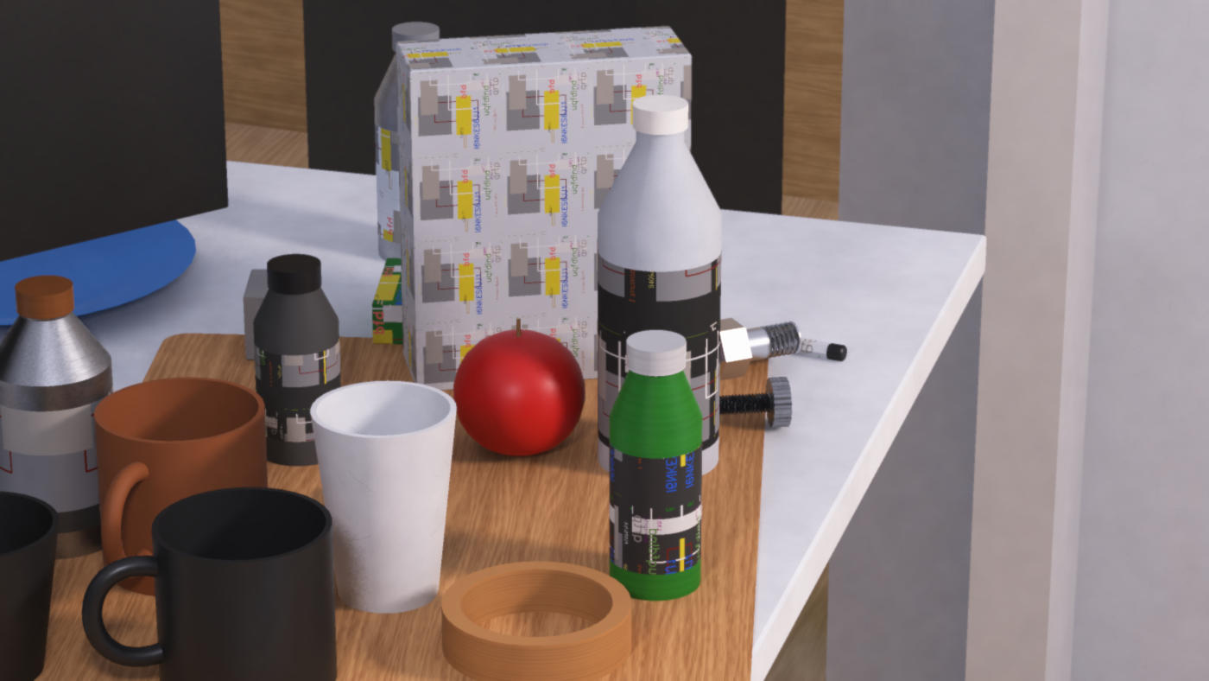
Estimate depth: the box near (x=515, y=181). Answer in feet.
6 feet.
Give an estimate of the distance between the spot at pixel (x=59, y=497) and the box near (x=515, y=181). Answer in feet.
1 foot.
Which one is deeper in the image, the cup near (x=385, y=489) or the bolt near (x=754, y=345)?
The bolt.
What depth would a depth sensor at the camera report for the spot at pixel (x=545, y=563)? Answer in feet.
6 feet.
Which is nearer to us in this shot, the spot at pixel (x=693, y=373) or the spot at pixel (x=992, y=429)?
The spot at pixel (x=693, y=373).
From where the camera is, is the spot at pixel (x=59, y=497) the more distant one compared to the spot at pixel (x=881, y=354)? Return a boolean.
False
